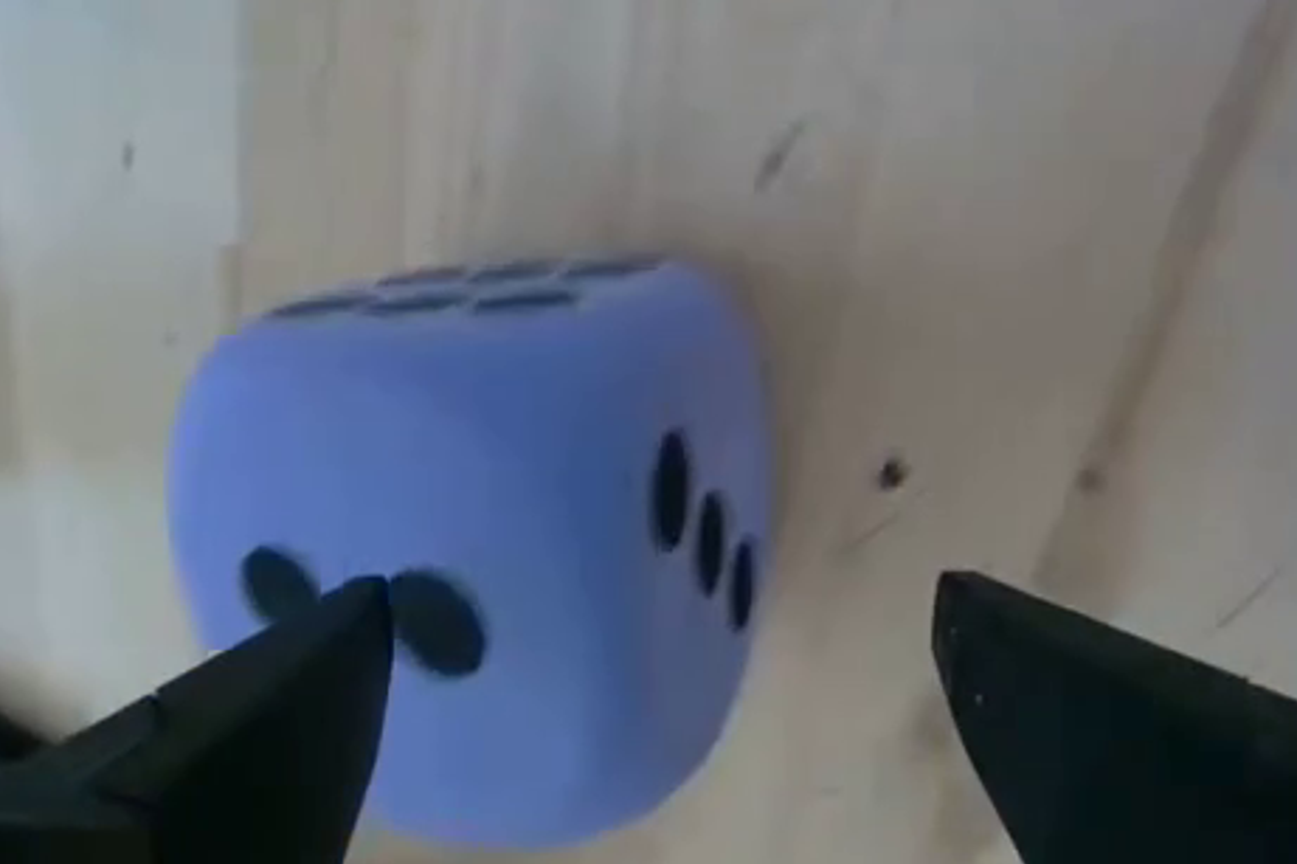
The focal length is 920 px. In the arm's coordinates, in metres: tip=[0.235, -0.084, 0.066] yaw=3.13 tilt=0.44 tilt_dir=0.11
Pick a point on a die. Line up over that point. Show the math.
Die: pixel (471, 538)
Where the gripper would land: (802, 399)
Offset right in the picture ≈ -0.028 m
Offset up in the picture ≈ 0.001 m
Picture right, in the arm's axes = (cos(yaw), sin(yaw)) = (cos(3.13), sin(3.13)) = (-1.000, 0.012)
Picture up, in the arm's axes = (-sin(yaw), cos(yaw)) = (-0.012, -1.000)
Move = offset right × picture right + offset up × picture up = -0.028 × (-1.000, 0.012) + 0.001 × (-0.012, -1.000) = (0.028, -0.001) m
Target = tip + move = (0.235, -0.084) + (0.028, -0.001) = (0.263, -0.085) m
Length of the move = √(0.028² + (-0.001)²) = 0.028 m
Lined up to begin with (within 0.02 m)? 0.028 ≥ 0.02, so no
